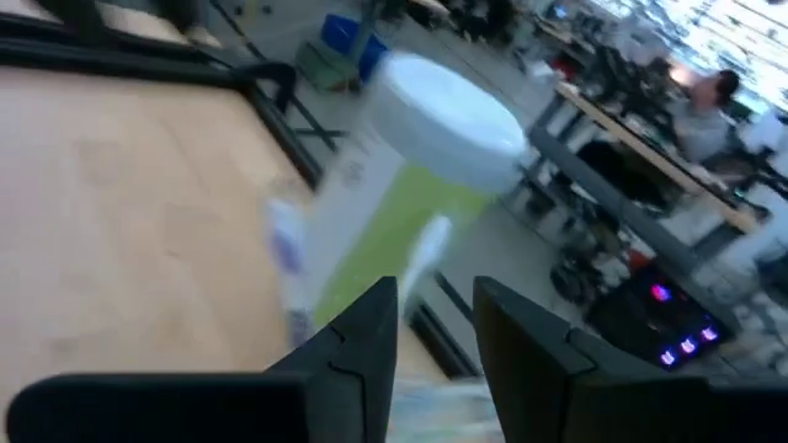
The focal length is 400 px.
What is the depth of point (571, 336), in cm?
7.0
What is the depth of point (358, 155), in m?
0.25
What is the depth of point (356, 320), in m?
0.08
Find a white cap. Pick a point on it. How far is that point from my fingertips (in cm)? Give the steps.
Where the fingertips would meet: pixel (434, 290), depth ≈ 10.9 cm
White cap: pixel (436, 117), depth ≈ 21.3 cm
Forward = object depth − fingertip depth = 21.3 − 10.9 = 10.4 cm
Right of the fingertips ≈ 1.1 cm
Down from the fingertips ≈ -7.5 cm
Straight-line distance = √(forward² + right² + down²) = √(10.4² + 1.1² + (-7.5)²) = 12.9 cm
